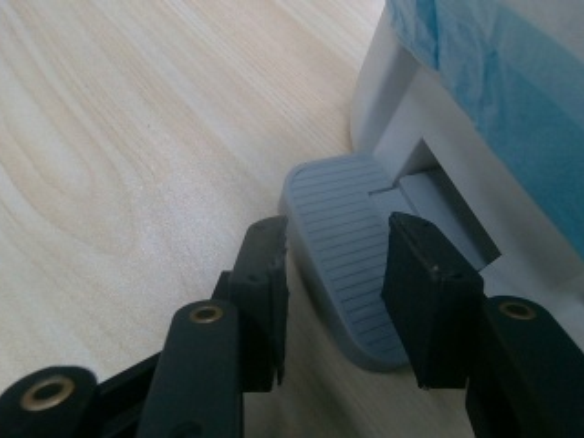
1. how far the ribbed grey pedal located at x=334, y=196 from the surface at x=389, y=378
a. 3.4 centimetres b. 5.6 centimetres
b
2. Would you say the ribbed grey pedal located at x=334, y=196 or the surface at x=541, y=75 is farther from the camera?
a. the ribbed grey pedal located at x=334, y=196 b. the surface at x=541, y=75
a
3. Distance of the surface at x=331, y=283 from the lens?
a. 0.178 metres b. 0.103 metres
b
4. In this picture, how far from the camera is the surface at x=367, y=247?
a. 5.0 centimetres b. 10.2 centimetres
b
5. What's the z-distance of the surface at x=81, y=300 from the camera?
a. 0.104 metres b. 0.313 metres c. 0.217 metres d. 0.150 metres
a
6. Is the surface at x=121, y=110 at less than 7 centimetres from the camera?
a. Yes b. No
b
